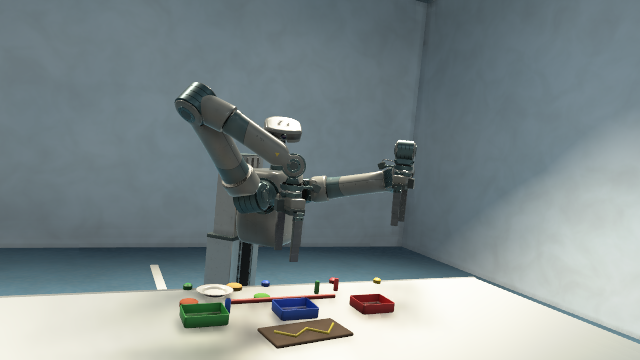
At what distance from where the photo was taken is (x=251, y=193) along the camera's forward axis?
1.56 meters

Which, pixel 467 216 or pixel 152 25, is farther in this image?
pixel 467 216

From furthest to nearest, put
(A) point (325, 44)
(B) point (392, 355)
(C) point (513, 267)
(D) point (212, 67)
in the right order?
(A) point (325, 44)
(D) point (212, 67)
(C) point (513, 267)
(B) point (392, 355)

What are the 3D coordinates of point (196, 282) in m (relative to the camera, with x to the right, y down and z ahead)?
(-1.138, 0.945, 4.201)

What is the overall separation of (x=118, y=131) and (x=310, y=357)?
15.579 ft

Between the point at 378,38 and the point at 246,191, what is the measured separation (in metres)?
5.34

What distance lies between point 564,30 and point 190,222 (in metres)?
4.61

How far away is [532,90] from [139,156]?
4.42 metres

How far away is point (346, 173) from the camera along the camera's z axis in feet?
20.88

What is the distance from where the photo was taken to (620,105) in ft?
13.30

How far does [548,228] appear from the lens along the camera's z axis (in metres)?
4.63

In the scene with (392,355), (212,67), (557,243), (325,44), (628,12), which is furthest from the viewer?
(325,44)

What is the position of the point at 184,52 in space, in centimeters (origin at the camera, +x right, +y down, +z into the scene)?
(-157.9, -148.5, 531.1)

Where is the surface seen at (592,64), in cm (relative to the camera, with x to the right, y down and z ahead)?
(257.8, -109.2, 431.2)

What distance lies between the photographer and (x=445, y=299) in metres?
1.54

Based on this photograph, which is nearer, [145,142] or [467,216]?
[145,142]

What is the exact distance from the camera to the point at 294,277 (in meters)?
4.67

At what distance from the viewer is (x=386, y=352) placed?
107.7 centimetres

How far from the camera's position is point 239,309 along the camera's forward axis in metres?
1.27

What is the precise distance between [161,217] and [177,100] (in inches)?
172.84

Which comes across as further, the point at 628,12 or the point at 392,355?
the point at 628,12

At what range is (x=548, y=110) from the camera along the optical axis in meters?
4.71

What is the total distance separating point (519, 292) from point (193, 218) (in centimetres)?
381.1
